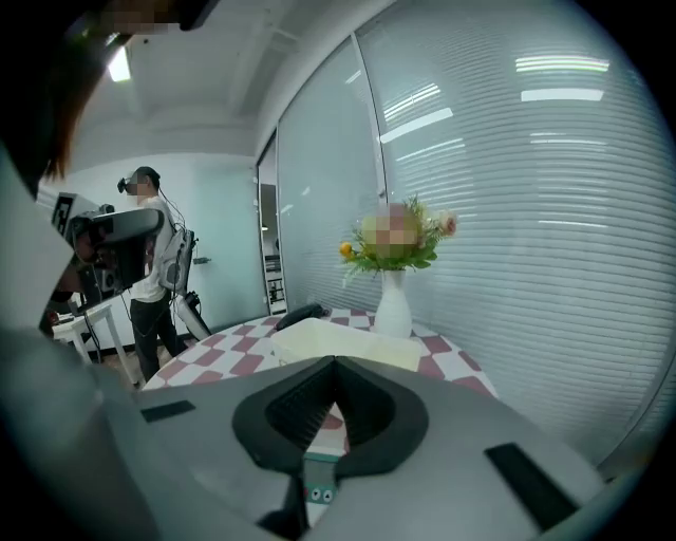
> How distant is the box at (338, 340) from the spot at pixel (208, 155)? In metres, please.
2.76 m
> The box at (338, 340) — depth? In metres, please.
0.33 m
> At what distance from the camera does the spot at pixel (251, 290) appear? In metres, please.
2.09 m
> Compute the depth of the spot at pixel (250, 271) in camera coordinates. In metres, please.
2.06 m
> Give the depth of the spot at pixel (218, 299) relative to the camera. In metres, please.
1.81 m
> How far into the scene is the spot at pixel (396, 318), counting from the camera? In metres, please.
0.38 m
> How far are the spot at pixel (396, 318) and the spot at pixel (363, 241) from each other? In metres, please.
0.21 m
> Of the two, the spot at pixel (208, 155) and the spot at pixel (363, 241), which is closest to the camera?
the spot at pixel (363, 241)
